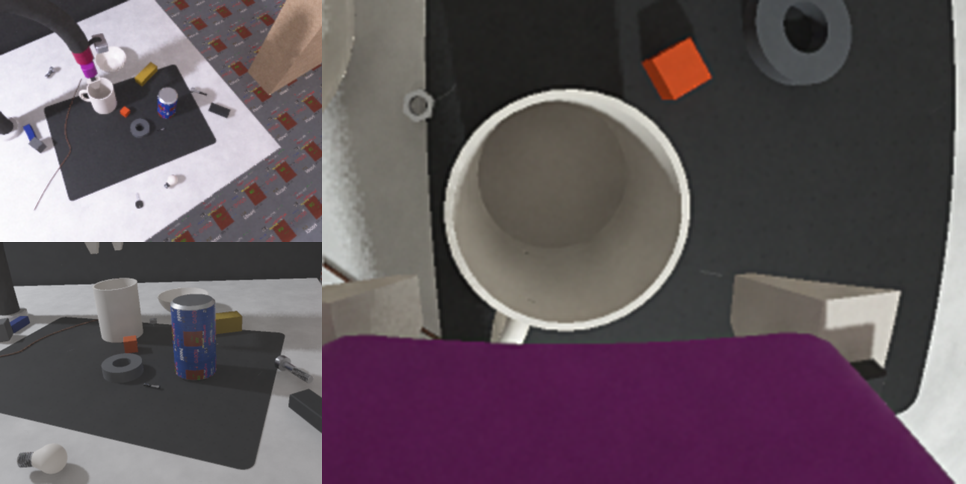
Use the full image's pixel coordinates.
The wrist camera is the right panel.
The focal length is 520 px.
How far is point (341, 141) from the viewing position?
252mm

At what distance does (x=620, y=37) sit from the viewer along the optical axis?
273 mm

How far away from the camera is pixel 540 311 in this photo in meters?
0.198

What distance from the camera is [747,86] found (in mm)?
298

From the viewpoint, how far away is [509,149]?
27.1 centimetres

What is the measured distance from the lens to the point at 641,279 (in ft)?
0.679

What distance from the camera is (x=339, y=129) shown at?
25.0 centimetres

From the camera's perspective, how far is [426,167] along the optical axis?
26.8 centimetres

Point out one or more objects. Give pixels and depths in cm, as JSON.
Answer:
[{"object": "nut", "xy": [408, 104], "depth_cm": 24.8}, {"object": "cube", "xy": [676, 69], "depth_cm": 26.1}, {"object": "mug", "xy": [566, 212], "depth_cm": 28.8}]
